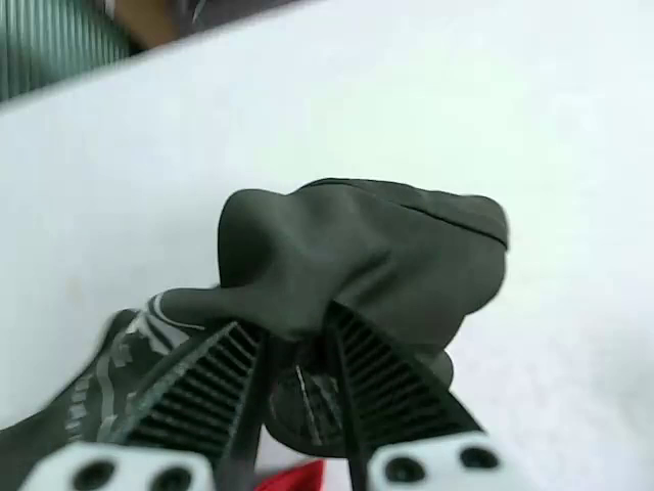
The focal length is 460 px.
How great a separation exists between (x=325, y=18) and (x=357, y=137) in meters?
0.106

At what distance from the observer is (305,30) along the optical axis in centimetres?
36.5

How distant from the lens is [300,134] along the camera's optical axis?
345 mm

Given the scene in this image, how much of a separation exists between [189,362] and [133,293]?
10.62 inches

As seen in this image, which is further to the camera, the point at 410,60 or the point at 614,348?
the point at 410,60

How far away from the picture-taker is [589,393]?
0.892ft

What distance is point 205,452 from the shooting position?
0.080 meters

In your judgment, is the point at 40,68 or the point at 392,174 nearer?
the point at 392,174

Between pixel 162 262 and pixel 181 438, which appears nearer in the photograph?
pixel 181 438

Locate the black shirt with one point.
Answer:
(360, 247)

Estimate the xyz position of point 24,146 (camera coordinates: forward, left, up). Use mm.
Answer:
(393, 257, 84)

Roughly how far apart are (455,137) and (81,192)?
292 mm

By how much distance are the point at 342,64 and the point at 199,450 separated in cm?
32.3

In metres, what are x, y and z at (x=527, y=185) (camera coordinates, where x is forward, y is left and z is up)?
(0.305, -0.132, 0.040)

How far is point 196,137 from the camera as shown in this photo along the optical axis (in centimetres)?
36.2

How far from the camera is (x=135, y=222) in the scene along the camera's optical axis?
13.99 inches

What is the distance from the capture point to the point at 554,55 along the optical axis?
1.050 feet

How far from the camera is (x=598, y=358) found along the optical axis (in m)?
0.275
